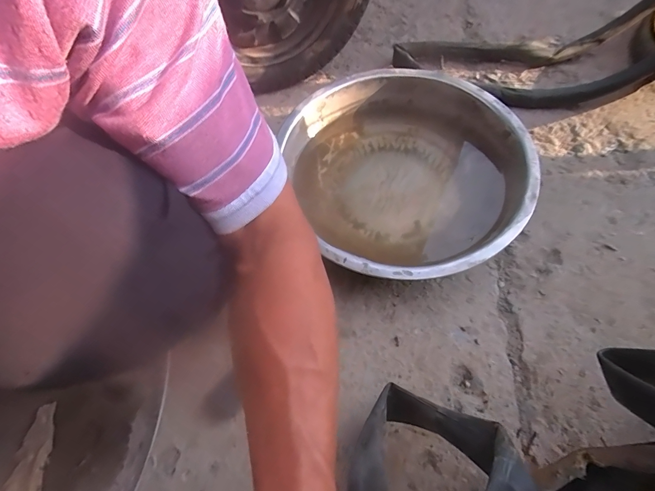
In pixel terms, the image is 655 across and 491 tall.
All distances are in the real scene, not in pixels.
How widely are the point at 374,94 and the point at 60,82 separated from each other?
51.7cm

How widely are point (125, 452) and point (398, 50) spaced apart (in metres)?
0.85

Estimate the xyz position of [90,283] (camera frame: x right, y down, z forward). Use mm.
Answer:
(-107, 17, 149)

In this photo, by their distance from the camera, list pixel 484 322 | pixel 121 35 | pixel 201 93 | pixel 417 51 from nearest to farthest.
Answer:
pixel 121 35, pixel 201 93, pixel 484 322, pixel 417 51

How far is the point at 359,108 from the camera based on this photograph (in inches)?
23.74

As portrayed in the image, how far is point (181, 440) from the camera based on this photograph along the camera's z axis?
0.42 m

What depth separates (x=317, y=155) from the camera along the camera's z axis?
57.2 centimetres

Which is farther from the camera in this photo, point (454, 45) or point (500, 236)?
point (454, 45)

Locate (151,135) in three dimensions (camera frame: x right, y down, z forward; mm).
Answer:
(-97, -60, 182)

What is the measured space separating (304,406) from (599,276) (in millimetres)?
493

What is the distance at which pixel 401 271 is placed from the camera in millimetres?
408

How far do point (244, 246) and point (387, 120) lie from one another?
1.477 feet

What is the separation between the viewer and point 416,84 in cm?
56.3

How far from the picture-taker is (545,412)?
0.41 metres

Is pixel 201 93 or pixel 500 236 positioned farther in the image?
pixel 500 236

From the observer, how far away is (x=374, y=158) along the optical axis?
0.57 metres

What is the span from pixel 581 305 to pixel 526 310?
0.257 feet

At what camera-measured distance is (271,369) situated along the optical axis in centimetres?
22.5

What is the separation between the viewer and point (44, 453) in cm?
42.9

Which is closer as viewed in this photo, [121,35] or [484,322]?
[121,35]

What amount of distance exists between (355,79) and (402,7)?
470mm

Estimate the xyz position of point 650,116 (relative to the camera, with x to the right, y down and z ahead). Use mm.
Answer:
(591, -237, 606)

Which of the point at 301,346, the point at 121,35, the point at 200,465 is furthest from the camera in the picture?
the point at 200,465
